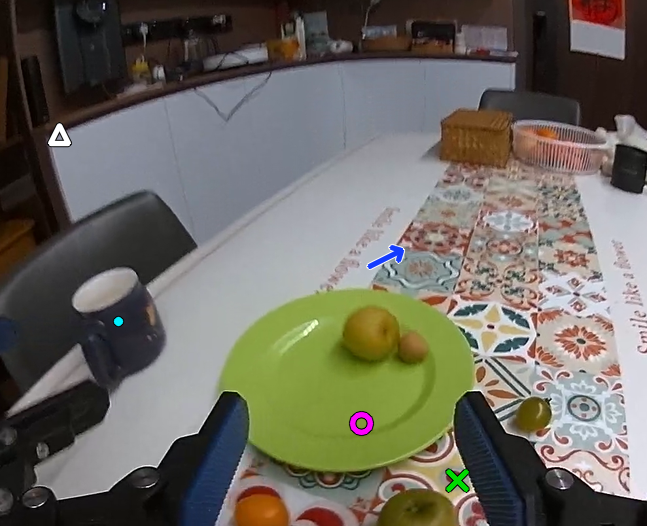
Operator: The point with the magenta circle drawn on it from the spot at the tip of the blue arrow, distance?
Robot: Approximately 294 mm.
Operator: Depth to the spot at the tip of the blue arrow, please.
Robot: Approximately 544 mm.
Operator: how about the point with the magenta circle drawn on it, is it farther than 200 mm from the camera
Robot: Yes.
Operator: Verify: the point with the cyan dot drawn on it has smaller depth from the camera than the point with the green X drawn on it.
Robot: No.
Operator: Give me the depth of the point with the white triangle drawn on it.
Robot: Approximately 794 mm.
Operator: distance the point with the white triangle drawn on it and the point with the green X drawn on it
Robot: Approximately 1034 mm.
